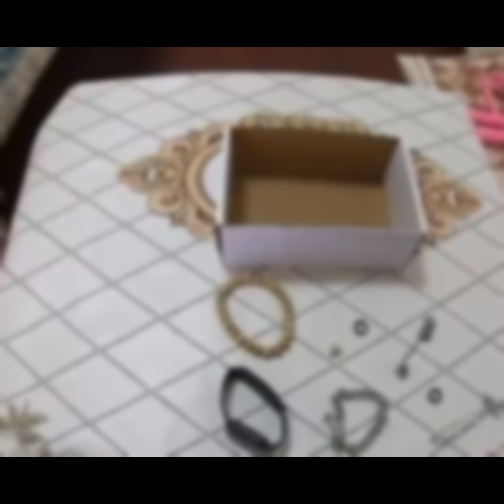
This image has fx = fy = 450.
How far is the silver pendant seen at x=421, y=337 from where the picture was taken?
39.4cm
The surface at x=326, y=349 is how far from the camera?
38.8cm
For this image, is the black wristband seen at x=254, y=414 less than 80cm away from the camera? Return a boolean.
true
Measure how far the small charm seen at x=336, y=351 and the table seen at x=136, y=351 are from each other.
17.8cm
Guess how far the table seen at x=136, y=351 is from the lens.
38.3cm
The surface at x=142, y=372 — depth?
37.3cm
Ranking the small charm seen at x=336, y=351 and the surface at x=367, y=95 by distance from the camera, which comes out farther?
the surface at x=367, y=95
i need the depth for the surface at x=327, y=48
137.6cm
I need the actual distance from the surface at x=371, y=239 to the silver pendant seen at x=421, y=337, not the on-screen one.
10.6cm
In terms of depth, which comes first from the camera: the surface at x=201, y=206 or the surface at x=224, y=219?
the surface at x=224, y=219
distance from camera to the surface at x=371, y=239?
38.0cm
